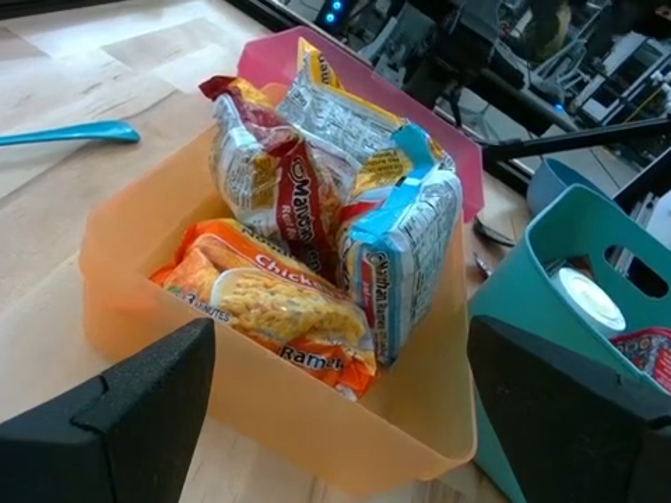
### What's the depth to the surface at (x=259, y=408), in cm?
19.9 cm

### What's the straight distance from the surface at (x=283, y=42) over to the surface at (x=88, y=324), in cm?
38.0 cm

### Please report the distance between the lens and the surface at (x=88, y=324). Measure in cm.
19.7 cm

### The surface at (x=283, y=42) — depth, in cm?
47.5 cm

